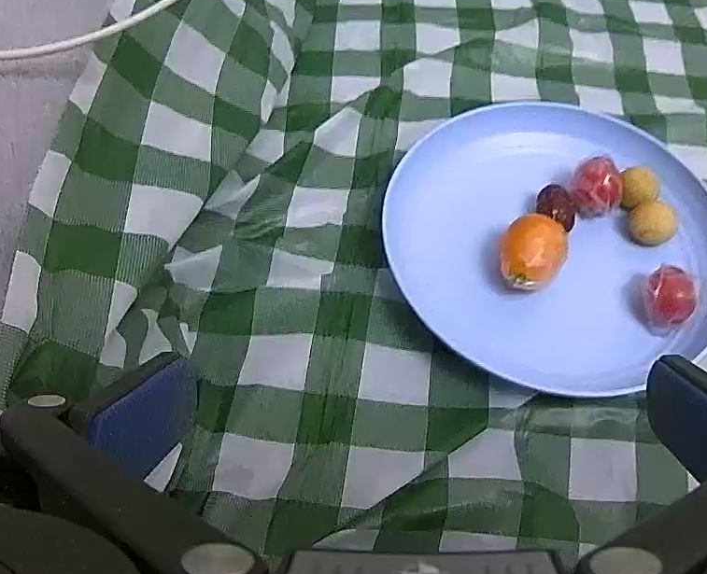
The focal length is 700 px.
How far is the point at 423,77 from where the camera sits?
0.451m

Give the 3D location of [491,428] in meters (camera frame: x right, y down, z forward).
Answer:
(0.063, 0.067, 0.315)

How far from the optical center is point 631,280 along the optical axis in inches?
14.21

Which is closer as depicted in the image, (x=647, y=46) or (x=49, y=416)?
(x=49, y=416)

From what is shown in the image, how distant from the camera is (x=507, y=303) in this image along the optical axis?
0.355 meters

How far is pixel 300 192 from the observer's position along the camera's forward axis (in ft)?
1.307

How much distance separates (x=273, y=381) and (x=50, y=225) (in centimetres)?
13.2

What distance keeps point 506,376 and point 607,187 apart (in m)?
0.136

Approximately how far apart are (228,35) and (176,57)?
41mm

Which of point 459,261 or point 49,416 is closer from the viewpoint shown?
point 49,416

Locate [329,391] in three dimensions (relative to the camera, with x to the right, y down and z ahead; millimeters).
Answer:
(-12, 49, 326)

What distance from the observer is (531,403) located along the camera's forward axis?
325 mm

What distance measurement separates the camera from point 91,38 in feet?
0.828

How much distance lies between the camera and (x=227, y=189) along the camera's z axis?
37.6 centimetres

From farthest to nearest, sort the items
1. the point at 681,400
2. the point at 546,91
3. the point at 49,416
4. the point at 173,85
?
the point at 546,91, the point at 173,85, the point at 681,400, the point at 49,416

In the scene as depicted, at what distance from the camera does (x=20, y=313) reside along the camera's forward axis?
0.675ft

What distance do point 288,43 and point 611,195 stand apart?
221mm

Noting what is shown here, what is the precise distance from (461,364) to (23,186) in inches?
8.47

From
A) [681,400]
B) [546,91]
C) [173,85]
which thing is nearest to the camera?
[681,400]

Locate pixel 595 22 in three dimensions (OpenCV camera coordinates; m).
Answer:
(0.187, -0.204, 0.489)

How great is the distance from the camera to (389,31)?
0.480 meters

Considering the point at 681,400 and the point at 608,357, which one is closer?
the point at 681,400

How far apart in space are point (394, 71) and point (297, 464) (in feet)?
0.920
